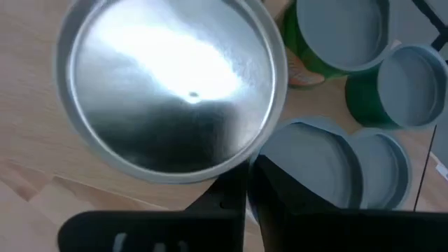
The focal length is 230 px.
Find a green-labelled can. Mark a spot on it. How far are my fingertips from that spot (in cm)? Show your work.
Where the fingertips would meet: at (248, 166), depth ≈ 10.9 cm
Green-labelled can: at (395, 94), depth ≈ 16.7 cm
Forward = object depth - fingertip depth = 16.7 - 10.9 = 5.8 cm
Right of the fingertips ≈ 11.5 cm
Down from the fingertips ≈ -4.3 cm
Distance = √(forward² + right² + down²) = √(5.8² + 11.5² + (-4.3)²) = 13.6 cm
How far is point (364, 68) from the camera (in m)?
0.133
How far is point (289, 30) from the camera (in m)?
0.138
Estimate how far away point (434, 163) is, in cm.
39.0
